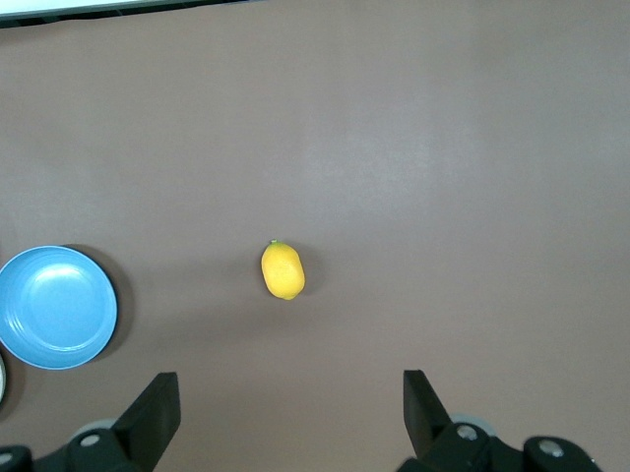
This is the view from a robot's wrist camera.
Along the tool axis, the lemon at (283, 271) sits beyond the tool tip by 15.3 inches.
To bring the tool in line with the lemon at (283, 271), nudge it left.
